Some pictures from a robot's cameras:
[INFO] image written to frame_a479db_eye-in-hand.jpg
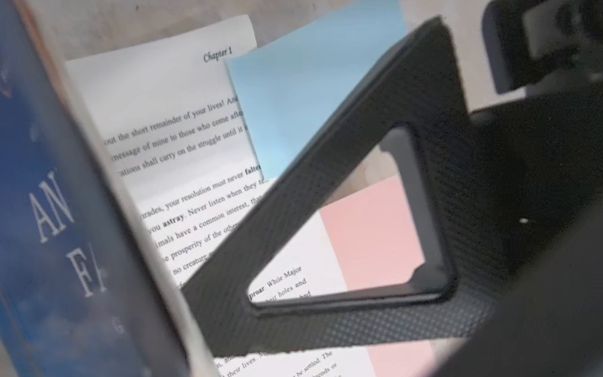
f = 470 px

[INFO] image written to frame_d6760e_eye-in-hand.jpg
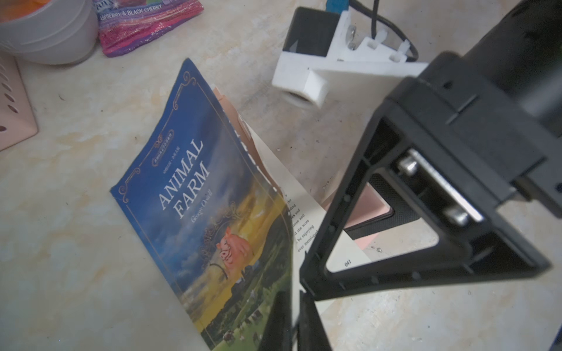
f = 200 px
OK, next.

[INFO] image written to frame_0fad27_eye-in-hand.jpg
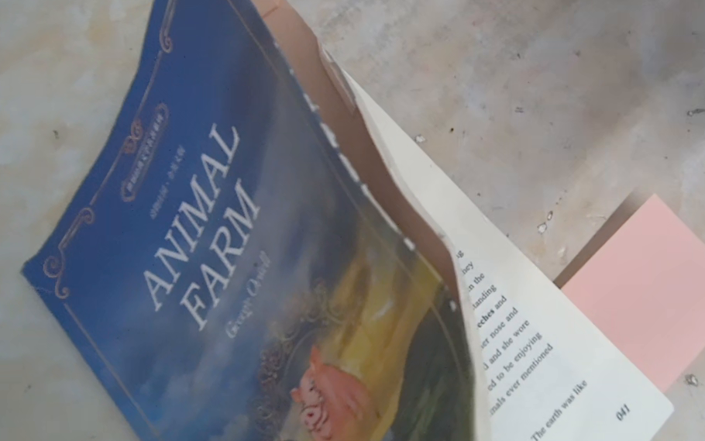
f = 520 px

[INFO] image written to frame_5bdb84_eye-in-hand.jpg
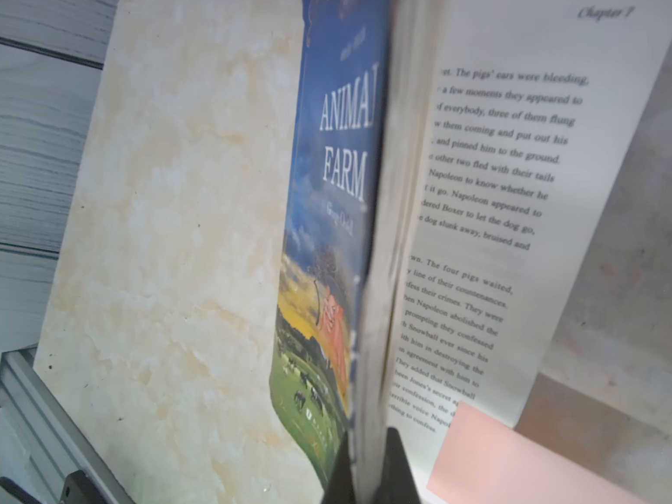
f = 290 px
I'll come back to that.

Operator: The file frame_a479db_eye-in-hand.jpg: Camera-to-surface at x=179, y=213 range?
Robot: I'd say 19 cm.
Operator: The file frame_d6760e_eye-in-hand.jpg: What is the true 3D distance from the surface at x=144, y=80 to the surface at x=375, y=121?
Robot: Approximately 27 cm.
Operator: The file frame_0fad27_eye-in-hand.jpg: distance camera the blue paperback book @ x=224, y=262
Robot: The camera is 18 cm from the blue paperback book @ x=224, y=262.
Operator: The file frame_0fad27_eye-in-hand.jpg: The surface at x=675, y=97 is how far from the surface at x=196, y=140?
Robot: My estimate is 19 cm.
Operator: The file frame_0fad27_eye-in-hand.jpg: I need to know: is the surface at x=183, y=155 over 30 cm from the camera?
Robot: no
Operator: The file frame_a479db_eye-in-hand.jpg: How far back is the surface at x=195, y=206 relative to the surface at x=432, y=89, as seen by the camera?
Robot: About 9 cm further away.
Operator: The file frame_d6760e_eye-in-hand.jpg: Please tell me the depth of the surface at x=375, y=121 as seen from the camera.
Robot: Approximately 6 cm.
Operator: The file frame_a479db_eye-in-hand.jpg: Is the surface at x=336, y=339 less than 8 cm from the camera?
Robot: no
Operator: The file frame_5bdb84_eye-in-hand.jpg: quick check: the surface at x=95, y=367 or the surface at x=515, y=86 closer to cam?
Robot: Pretty sure it's the surface at x=515, y=86.
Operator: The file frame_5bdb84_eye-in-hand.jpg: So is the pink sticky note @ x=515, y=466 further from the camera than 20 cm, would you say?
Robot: no
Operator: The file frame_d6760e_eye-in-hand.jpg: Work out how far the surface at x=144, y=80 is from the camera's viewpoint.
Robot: Estimated at 23 cm.
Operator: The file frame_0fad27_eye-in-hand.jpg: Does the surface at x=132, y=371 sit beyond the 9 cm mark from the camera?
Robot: yes
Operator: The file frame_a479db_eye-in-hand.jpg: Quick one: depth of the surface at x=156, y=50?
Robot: Around 20 cm.
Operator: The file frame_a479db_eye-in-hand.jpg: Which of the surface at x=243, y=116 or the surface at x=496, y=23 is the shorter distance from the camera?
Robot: The surface at x=496, y=23.
